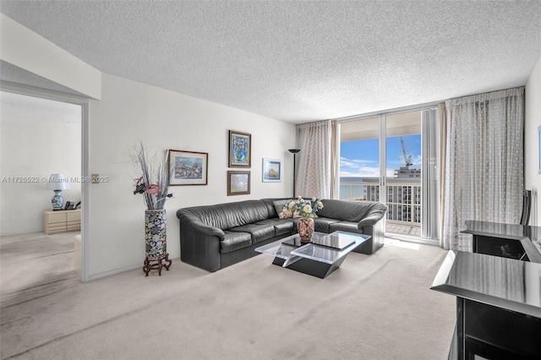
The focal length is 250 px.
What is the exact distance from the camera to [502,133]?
3.81m

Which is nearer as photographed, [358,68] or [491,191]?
[358,68]

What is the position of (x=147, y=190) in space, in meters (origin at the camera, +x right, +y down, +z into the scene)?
(-1.58, 0.14, 3.20)

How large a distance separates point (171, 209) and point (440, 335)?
3587 mm

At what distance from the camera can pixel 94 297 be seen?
266 centimetres

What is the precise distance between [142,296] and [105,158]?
5.91ft

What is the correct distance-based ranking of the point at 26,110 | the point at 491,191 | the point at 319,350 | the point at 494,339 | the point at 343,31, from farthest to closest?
the point at 26,110
the point at 491,191
the point at 343,31
the point at 319,350
the point at 494,339

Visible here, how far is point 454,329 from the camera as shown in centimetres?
208

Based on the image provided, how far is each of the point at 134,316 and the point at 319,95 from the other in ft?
12.4

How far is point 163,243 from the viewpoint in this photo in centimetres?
335

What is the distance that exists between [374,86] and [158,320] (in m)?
3.91

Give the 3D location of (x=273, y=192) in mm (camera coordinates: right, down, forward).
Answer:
(70, 290, 5879)

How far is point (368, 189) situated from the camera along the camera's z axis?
6035 millimetres

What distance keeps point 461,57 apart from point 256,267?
3.54m

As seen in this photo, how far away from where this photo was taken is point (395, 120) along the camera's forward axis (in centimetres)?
534

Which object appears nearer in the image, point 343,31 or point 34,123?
point 343,31

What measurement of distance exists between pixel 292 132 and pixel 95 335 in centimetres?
543

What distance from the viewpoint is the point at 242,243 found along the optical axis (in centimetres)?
365

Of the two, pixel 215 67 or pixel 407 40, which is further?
pixel 215 67

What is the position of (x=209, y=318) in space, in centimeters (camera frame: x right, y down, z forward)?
(-56, 125, 225)

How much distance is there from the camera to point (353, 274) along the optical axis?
3273 mm

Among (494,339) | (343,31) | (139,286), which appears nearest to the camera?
(494,339)

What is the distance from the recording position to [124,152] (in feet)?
11.1
